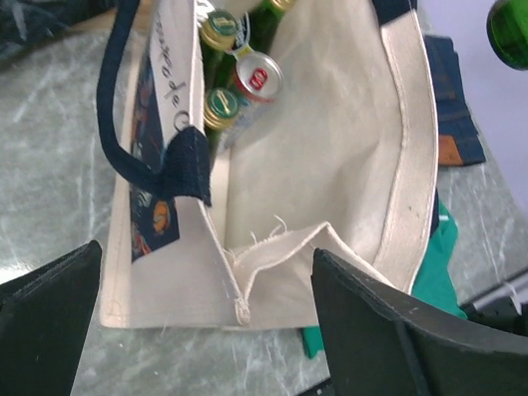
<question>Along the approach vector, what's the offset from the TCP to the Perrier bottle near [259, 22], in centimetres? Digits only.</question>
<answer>29.6</answer>
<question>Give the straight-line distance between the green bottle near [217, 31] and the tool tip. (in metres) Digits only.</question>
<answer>0.212</answer>
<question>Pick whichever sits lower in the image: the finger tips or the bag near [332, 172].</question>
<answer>the finger tips</answer>
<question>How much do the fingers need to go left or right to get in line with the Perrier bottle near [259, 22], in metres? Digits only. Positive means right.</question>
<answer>0.038</answer>
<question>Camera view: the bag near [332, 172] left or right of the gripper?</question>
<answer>right</answer>
